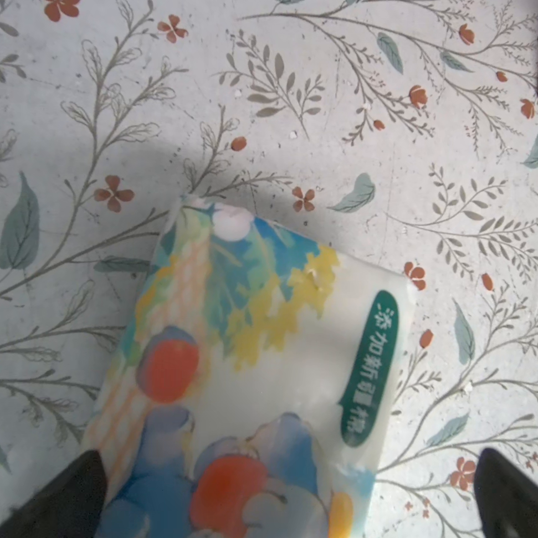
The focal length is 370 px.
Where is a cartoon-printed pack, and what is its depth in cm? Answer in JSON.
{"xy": [246, 387], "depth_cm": 10.7}
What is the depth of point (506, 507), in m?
0.081
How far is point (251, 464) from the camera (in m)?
0.104
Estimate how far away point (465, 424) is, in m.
0.193
